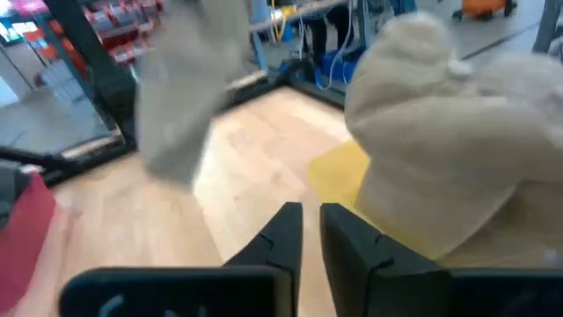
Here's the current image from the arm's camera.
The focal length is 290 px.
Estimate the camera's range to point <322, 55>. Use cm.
about 308.1 cm

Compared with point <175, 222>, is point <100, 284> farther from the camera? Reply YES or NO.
NO

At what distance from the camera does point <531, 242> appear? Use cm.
about 18.1 cm

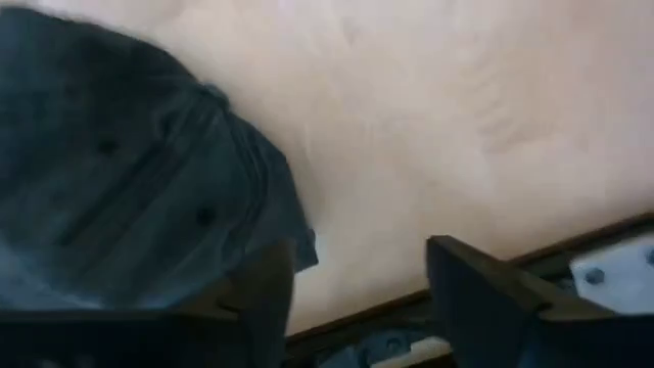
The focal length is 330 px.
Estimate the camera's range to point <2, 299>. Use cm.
about 18.6 cm

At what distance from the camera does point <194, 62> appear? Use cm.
about 18.4 cm

